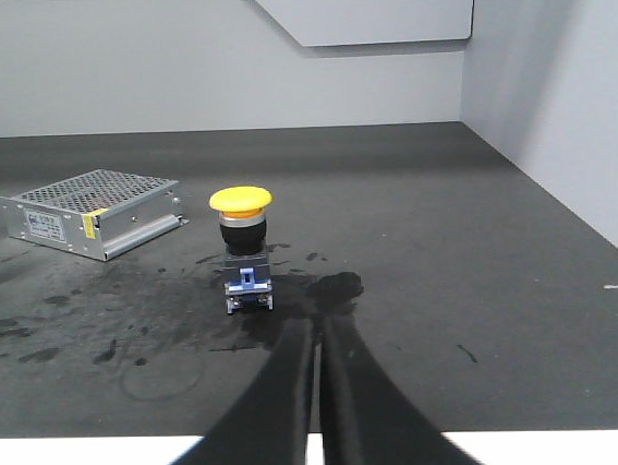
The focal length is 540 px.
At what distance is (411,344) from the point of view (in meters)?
0.32

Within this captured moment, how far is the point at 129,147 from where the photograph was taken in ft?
2.72

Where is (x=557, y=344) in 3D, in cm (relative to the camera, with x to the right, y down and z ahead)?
(14.2, 6.4, 30.9)

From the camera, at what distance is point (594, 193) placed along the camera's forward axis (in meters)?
0.46

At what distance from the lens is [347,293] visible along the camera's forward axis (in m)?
0.38

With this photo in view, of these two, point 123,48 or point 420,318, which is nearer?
point 420,318

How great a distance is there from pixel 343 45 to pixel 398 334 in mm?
647

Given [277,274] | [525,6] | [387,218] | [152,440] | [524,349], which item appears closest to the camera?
[152,440]

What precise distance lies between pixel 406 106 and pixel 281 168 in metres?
0.33

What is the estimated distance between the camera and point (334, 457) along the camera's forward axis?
9.1 cm

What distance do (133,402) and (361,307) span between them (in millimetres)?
151

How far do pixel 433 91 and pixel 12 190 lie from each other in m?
0.64

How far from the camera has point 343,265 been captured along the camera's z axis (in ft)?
1.37

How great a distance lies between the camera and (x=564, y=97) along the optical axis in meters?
0.51

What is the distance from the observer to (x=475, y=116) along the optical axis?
2.691 feet

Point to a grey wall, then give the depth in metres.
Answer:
(579,121), 0.479 metres

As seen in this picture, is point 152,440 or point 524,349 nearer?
point 152,440

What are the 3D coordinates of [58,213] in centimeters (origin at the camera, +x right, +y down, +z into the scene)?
(-20.8, -1.6, 45.4)
